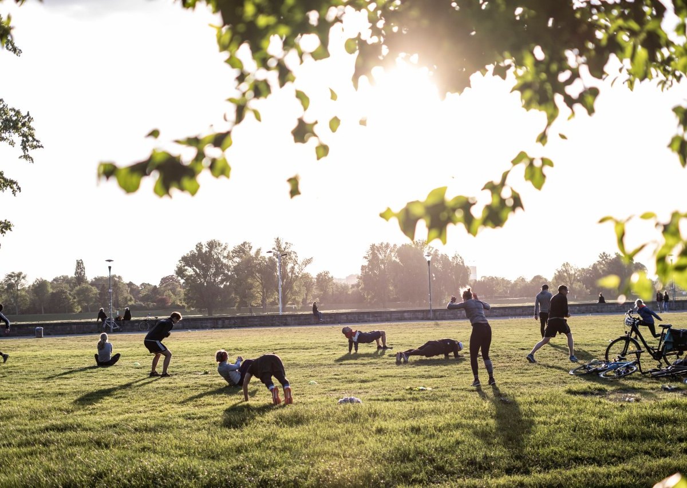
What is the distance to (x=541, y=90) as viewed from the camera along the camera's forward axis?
13.1 feet

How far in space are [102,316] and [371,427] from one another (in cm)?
3258

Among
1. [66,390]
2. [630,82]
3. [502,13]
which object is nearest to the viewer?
[502,13]

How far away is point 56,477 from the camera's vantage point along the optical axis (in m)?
5.80

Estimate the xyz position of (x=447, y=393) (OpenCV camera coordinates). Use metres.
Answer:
(1.70, 2.45, 9.84)

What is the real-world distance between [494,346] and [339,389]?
8.04m

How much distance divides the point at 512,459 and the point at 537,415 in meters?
1.95

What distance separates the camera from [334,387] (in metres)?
11.2

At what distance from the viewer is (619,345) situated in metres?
15.9

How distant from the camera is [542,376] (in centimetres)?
1150

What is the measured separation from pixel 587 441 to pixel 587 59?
14.3ft

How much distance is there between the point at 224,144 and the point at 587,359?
12.9 meters

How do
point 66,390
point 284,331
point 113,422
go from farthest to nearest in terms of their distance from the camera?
1. point 284,331
2. point 66,390
3. point 113,422

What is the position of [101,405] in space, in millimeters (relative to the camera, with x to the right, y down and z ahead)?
(-3906, 2616, 9742)

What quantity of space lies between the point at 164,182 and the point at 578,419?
6.24m

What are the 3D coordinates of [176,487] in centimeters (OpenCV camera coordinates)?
(-152, 221, 547)

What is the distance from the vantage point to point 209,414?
8.60 meters

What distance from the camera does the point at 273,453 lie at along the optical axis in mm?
6262

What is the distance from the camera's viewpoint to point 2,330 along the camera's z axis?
37656 millimetres

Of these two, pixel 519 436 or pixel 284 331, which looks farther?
pixel 284 331

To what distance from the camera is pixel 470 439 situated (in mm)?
6570

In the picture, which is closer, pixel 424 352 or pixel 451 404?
pixel 451 404
